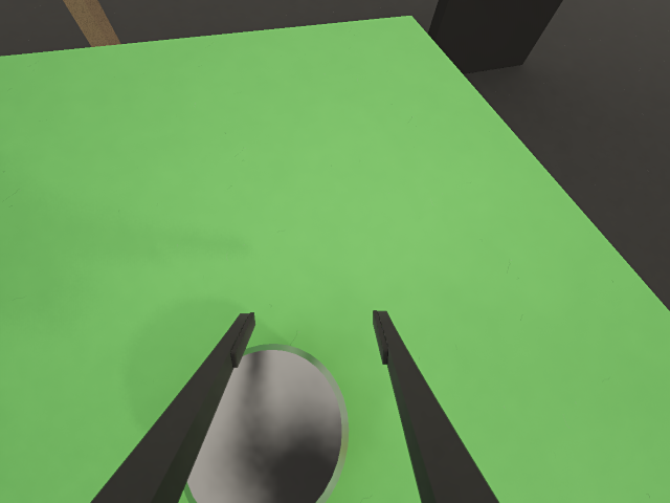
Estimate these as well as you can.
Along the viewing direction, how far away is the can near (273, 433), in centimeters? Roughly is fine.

roughly 14 centimetres

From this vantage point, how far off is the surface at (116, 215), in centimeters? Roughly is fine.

roughly 23 centimetres

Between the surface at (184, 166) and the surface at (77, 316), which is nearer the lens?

the surface at (77, 316)

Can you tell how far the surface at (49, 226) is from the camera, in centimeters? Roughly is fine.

roughly 22 centimetres

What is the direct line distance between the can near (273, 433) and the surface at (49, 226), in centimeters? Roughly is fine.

roughly 23 centimetres

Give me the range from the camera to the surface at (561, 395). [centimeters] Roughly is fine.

roughly 19 centimetres

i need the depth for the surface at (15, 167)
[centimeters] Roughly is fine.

roughly 25 centimetres

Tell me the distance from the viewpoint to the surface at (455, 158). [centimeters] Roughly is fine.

roughly 29 centimetres

